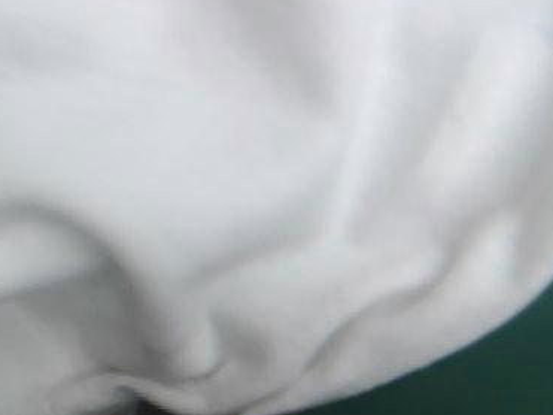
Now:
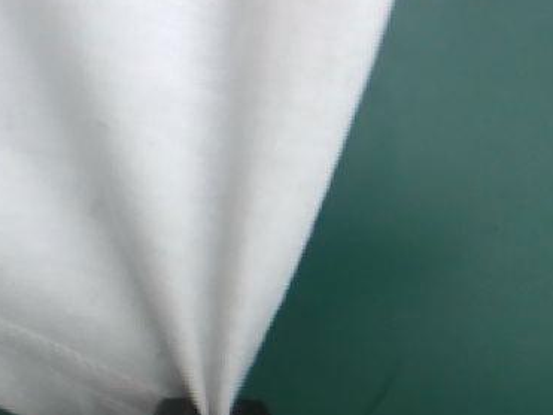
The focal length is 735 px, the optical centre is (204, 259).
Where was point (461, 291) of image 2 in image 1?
out of view
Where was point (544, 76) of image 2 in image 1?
out of view
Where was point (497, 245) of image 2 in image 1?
out of view
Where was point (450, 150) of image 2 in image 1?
out of view
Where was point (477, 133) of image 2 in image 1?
out of view
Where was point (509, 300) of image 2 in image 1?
out of view
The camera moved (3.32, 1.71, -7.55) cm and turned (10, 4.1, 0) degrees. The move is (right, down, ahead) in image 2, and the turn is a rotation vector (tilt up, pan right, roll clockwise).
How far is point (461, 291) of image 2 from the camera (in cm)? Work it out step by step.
In image 1: out of view, so can't triangulate
Depth by eye ≈ 17.4 cm
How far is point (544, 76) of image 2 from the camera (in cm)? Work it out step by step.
In image 1: out of view, so can't triangulate
Depth by eye ≈ 16.2 cm
